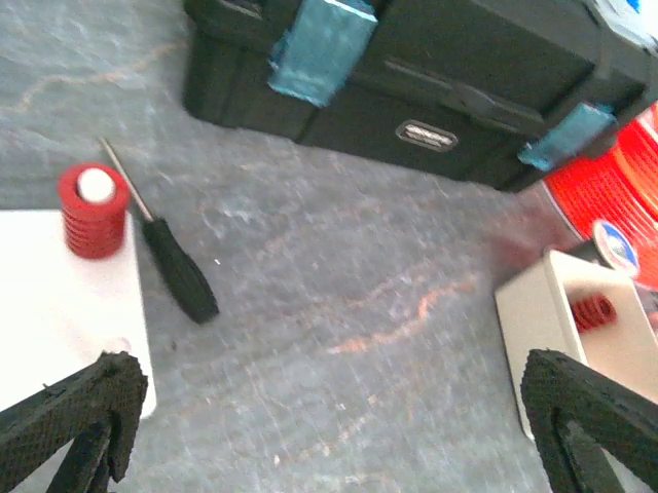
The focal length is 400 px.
Prompt: Fingertips: closer than 30 centimeters to the shorter red spring at [95, 226]?
Response: Yes

Prompt: Fingertips: closer than 38 centimeters to the black screwdriver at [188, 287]?
Response: Yes

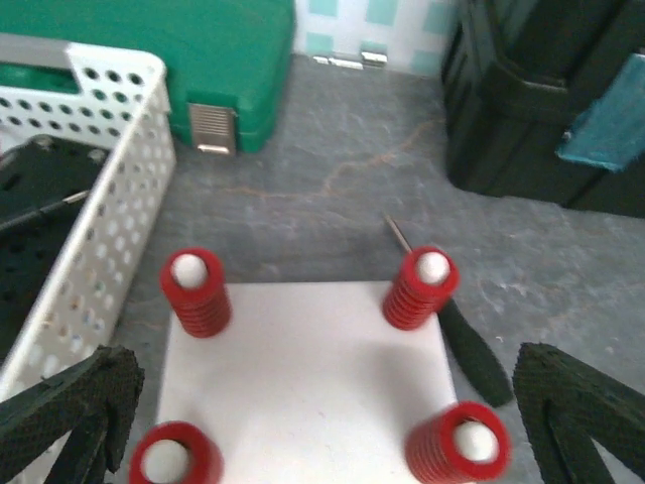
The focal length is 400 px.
Prompt: Fingertips: closer than 8 centimeters to the black-handled screwdriver at [478, 362]?
Response: No

